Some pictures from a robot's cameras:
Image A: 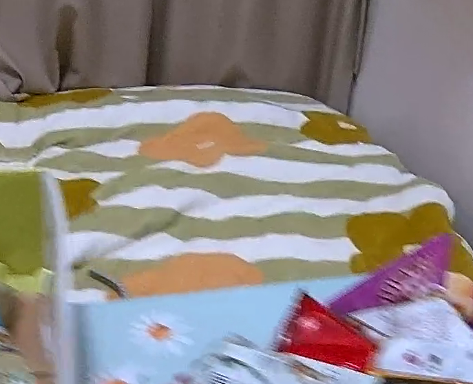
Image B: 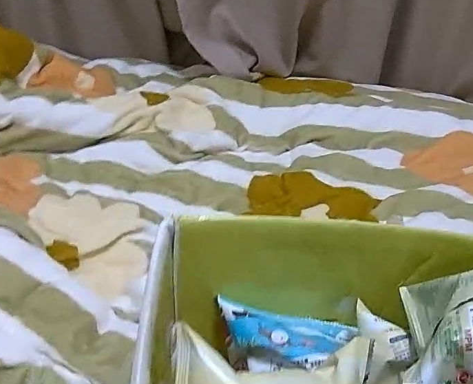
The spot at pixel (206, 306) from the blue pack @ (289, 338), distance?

About 62 mm

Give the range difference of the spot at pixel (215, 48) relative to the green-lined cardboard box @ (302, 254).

About 883 mm

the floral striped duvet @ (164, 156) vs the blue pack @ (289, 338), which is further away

The floral striped duvet

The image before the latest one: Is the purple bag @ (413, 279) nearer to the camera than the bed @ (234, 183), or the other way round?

The purple bag

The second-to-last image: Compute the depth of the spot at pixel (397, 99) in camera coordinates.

About 1444 mm

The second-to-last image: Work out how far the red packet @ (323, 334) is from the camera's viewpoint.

About 380 mm

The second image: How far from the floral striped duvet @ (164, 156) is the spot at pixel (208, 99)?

About 205 mm

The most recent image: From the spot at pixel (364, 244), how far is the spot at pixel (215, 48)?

About 967 mm

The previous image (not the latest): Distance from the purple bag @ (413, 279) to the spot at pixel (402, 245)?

About 506 mm

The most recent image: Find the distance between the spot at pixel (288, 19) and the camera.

About 1239 mm

